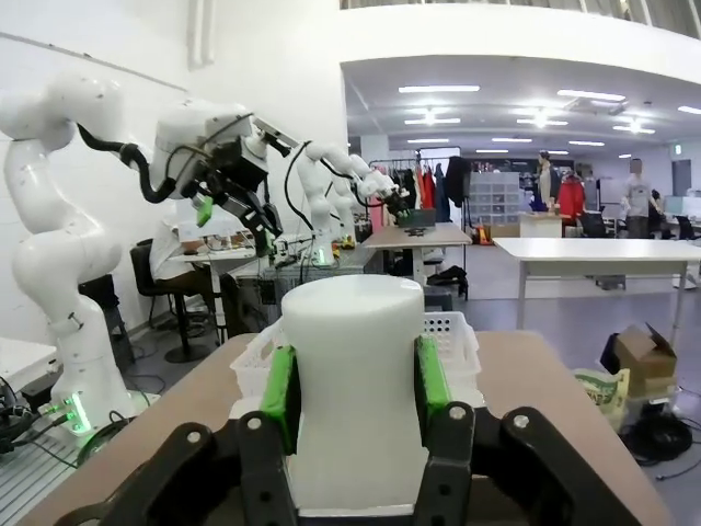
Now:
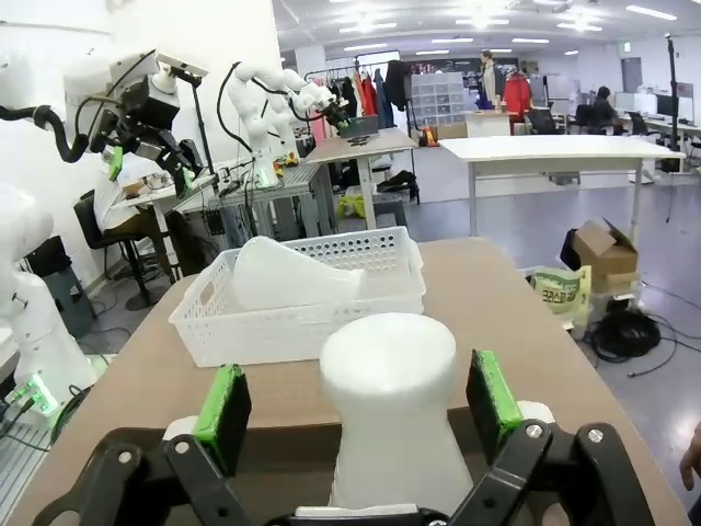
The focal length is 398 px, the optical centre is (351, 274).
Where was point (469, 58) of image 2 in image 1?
[527, 159]
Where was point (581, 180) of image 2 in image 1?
[626, 285]
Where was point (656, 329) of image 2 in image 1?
[689, 433]
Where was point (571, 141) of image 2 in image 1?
[619, 245]
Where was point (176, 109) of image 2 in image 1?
[265, 173]
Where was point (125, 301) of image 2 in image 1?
[164, 352]
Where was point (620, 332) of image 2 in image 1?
[653, 436]
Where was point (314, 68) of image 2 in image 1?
[379, 157]
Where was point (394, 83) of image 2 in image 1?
[454, 179]
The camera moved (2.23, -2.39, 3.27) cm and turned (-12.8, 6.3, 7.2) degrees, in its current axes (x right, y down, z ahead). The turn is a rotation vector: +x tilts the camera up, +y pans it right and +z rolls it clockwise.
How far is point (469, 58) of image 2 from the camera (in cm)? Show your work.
In image 1: (527, 159)
Lens distortion: too large to triangulate
Estimated depth ≈ 518.1 cm
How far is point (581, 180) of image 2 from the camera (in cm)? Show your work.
In image 1: (626, 285)
Lens distortion: too large to triangulate
Estimated depth ≈ 412.6 cm
